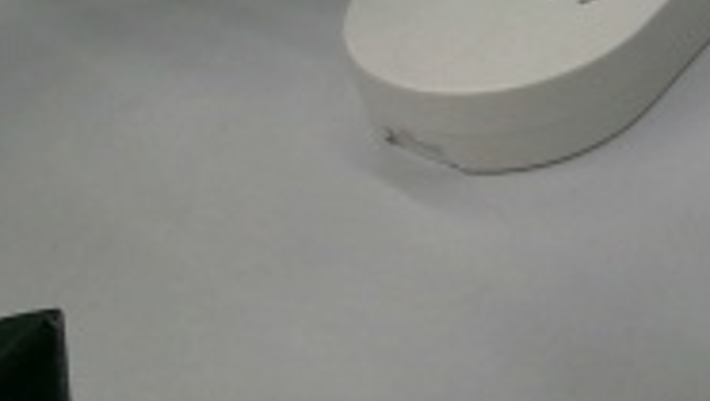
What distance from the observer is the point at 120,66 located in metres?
0.360

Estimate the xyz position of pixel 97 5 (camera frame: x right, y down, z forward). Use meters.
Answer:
(-0.123, -0.092, 0.410)

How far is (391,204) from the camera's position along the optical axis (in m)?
0.248

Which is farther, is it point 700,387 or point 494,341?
point 494,341

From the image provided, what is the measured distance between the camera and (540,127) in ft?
0.751

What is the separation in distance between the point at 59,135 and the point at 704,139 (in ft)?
0.782

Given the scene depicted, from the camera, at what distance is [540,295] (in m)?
0.208

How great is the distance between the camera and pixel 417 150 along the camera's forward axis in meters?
0.255

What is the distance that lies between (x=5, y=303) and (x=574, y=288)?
7.11 inches

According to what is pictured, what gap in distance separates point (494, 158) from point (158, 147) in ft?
0.430

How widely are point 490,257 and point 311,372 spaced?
0.057 metres

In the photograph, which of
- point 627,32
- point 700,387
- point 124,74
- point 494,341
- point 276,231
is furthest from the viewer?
point 124,74

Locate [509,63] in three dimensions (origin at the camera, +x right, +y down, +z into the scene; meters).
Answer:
(0.042, -0.037, 0.228)

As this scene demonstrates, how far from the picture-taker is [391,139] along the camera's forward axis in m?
0.263

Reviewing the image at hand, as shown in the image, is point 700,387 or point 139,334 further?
point 139,334

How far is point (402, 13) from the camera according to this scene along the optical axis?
26.0 centimetres

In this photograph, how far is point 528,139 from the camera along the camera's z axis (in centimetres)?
23.2

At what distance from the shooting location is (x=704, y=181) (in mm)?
218

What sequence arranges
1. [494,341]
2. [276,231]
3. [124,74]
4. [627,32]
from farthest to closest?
[124,74]
[276,231]
[627,32]
[494,341]

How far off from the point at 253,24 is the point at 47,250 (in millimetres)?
127

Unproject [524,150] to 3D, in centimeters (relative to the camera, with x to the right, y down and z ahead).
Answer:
(4.8, -1.4, 23.5)

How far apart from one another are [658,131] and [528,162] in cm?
3.8

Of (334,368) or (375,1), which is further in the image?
(375,1)
